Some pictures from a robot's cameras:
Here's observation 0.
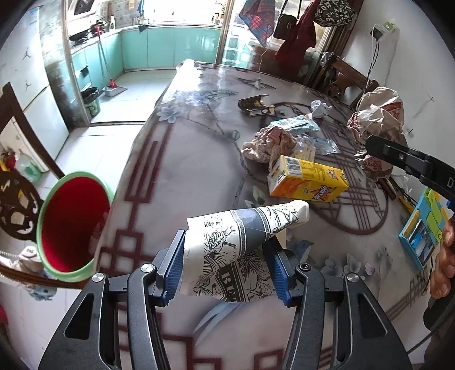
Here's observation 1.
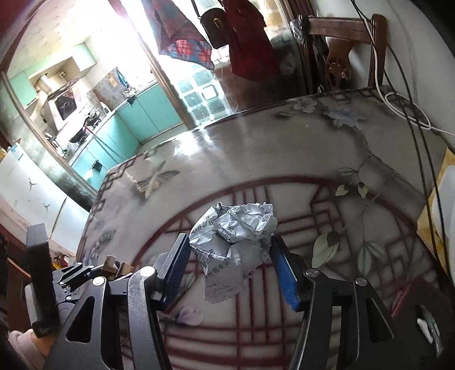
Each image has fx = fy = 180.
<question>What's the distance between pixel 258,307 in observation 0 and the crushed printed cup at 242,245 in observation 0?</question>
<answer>15.1 cm</answer>
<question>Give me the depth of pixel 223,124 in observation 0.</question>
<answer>34.0 cm</answer>
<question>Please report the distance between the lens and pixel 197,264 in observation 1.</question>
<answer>18.7 cm</answer>
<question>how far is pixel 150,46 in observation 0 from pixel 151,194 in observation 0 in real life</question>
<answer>262.5 cm</answer>
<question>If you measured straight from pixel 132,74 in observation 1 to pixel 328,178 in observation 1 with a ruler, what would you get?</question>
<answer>306.9 cm</answer>
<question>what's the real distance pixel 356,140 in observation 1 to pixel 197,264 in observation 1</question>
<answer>27.9 cm</answer>
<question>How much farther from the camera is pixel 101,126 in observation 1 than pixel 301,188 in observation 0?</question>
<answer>146.9 cm</answer>
